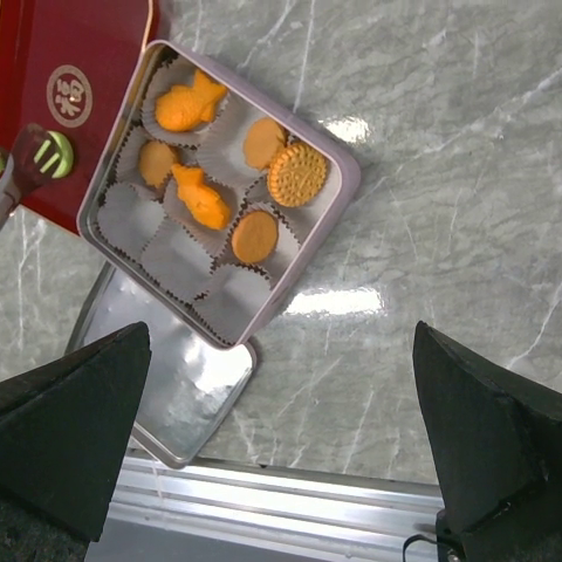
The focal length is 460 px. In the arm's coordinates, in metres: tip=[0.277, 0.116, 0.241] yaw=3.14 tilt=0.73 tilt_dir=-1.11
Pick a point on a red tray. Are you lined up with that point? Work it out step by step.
Red tray: at (66, 55)
Going straight down, the gripper lands at: (400, 237)
Gap right in the image ≈ -0.314 m
Gap up in the image ≈ 0.157 m
Image right, in the arm's axes = (cos(yaw), sin(yaw)) = (cos(3.14), sin(3.14)) = (-1.000, 0.002)
Image up, in the arm's axes = (-sin(yaw), cos(yaw)) = (-0.002, -1.000)
Move = gap right × image right + gap up × image up = -0.314 × (-1.000, 0.002) + 0.157 × (-0.002, -1.000) = (0.314, -0.158) m
New position = tip + move = (0.277, 0.116) + (0.314, -0.158) = (0.591, -0.042) m
Length of the move = √(0.314² + (-0.158)²) = 0.352 m
Lined up (within 0.02 m)? 0.352 ≥ 0.02, so no
